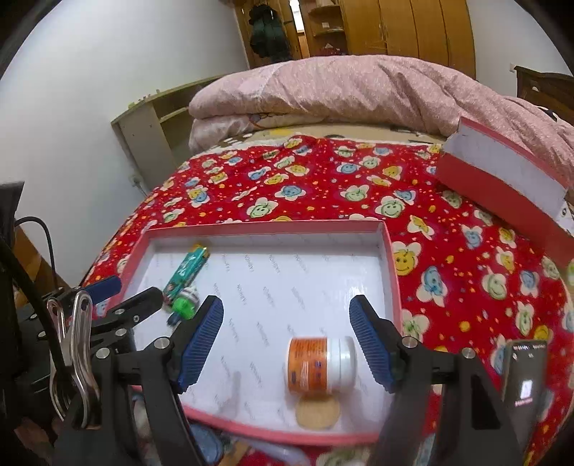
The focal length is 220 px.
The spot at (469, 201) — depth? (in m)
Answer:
The depth is 0.228 m.
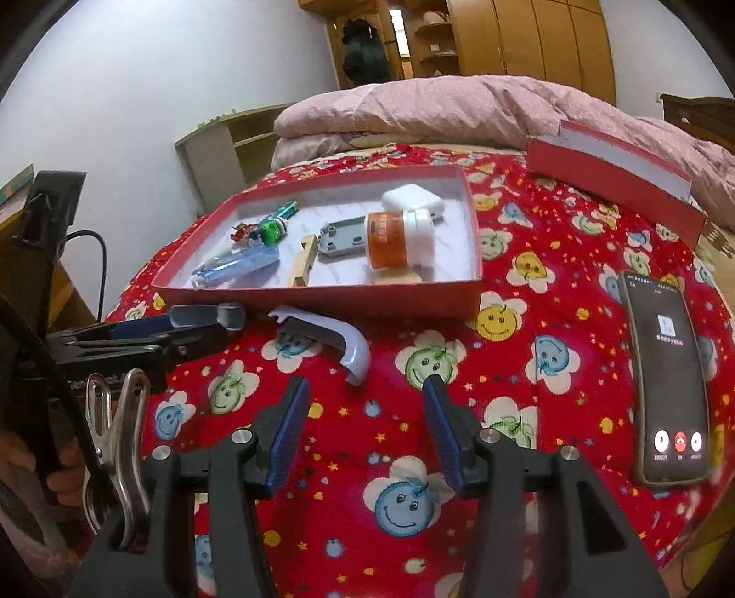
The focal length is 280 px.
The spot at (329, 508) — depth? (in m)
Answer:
The depth is 0.106 m.
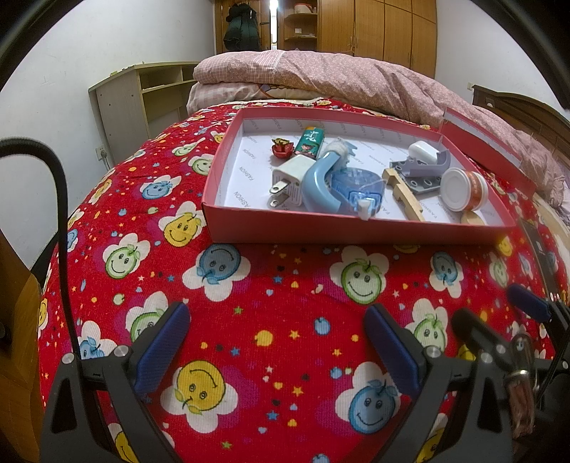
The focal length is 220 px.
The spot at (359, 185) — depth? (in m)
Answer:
The depth is 0.122 m.
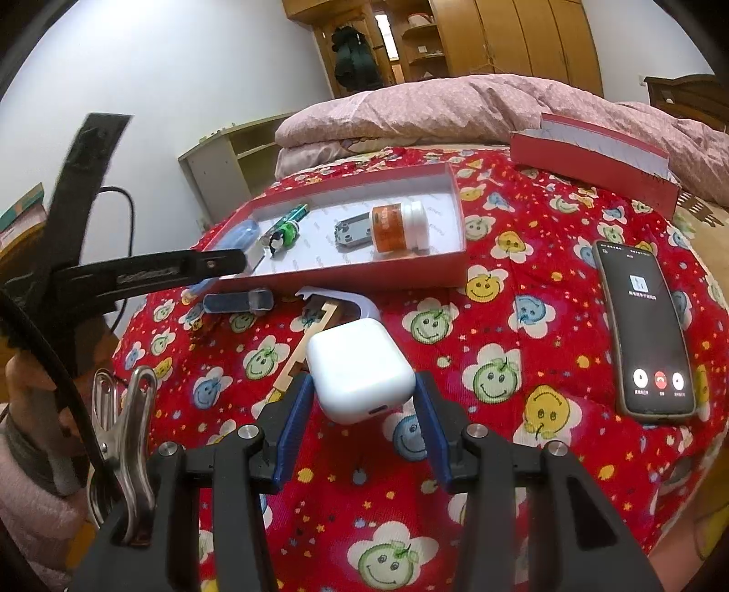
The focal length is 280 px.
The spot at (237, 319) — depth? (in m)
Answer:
The depth is 0.237 m.
